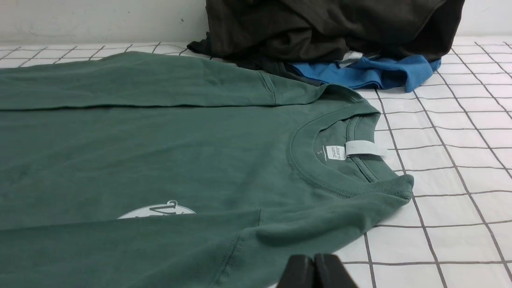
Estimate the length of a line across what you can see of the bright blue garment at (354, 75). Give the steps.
Real size ≈ 16.8 cm
Endpoints: (305, 77), (433, 72)
Size in pixels = sqrt((433 - 305)^2 + (77 - 72)^2) = 128 px
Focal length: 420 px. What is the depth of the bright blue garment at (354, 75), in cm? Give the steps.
Depth = focal length * real size / size in pixels = 420 * 16.8 / 128 = 55.1 cm
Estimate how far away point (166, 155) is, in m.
0.432
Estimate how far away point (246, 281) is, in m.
0.299
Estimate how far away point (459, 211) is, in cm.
36.0
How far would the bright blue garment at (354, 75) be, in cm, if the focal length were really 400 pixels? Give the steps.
Depth = focal length * real size / size in pixels = 400 * 16.8 / 128 = 52.5 cm
